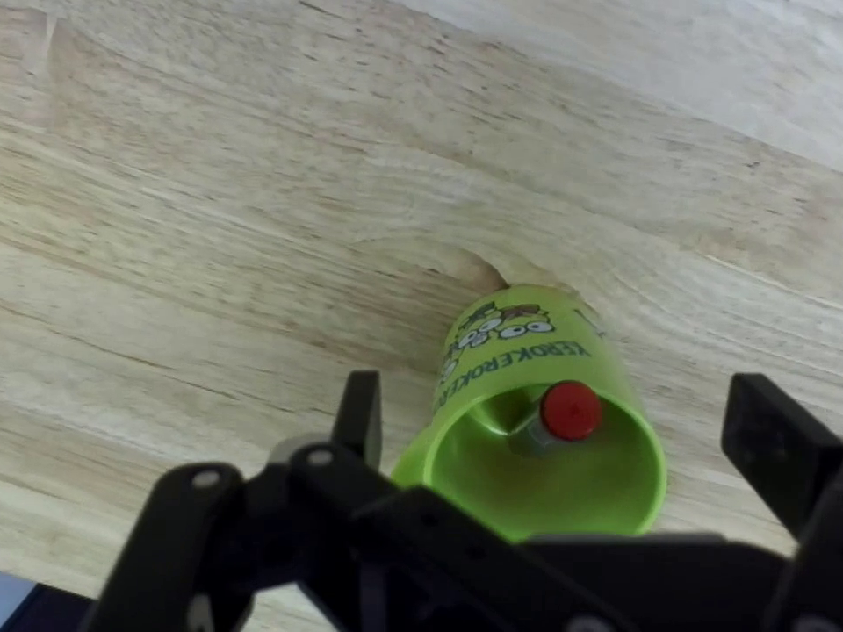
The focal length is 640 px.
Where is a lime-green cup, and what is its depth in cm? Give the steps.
Location: (524, 343)
Opposite edges: (440, 377), (665, 467)
Size in the image = sqrt((665 - 440)^2 + (467 - 377)^2) = 242 px
True size: about 8.8 cm
Depth = focal length * true size / size in the image = 640 * 8.8 / 242 = 23.3 cm
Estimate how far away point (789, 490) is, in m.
0.132
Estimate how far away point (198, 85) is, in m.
0.276
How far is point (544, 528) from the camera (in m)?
0.252
